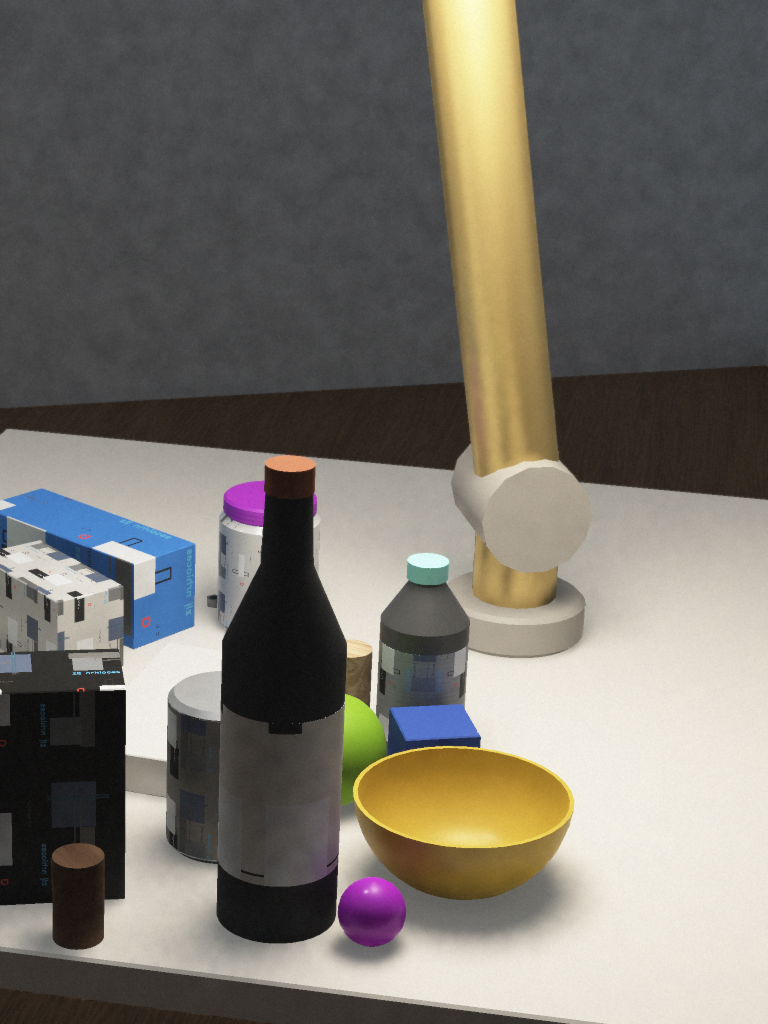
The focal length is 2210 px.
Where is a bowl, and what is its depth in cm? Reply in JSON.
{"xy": [464, 815], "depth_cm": 150.0}
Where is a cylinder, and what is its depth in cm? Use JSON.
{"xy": [78, 896], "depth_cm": 133.8}
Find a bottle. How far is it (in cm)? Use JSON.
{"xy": [281, 731], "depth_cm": 131.8}
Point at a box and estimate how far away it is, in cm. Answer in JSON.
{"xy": [113, 555], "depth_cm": 177.5}
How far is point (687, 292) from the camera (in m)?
5.545
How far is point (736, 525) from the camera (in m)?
2.128
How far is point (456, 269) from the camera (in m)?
1.728
